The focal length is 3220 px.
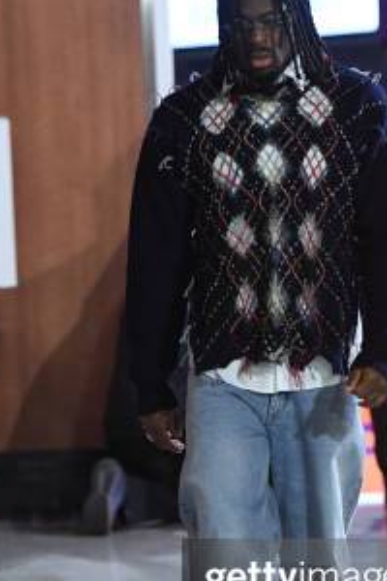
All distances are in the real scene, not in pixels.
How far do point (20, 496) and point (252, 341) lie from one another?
5915 mm

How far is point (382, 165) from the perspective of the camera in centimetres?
658

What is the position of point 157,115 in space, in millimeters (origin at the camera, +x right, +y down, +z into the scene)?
(-73, -359, 6630)

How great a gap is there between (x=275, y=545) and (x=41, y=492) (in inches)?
223

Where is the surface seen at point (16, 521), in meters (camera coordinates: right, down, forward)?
(-0.67, 0.88, 12.19)

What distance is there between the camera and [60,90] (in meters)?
12.3

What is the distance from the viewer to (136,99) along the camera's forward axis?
12265 mm

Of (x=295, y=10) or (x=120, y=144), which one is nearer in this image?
(x=295, y=10)

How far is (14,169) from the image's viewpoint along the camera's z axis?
485 inches

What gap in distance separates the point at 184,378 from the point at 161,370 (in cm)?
10

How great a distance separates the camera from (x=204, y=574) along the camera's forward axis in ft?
21.4

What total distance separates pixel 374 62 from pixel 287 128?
58.4 feet

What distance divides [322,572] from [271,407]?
36 centimetres

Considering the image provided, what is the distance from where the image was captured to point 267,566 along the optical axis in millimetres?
6577

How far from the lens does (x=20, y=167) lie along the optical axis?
1232 centimetres

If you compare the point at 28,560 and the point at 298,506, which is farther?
the point at 28,560

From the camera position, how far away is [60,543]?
11.4 meters

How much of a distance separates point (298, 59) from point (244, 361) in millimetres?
620

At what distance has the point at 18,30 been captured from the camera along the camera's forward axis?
1229 centimetres

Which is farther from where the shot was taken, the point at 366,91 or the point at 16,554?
the point at 16,554

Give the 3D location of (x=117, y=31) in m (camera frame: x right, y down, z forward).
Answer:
(-0.29, -0.98, 12.26)
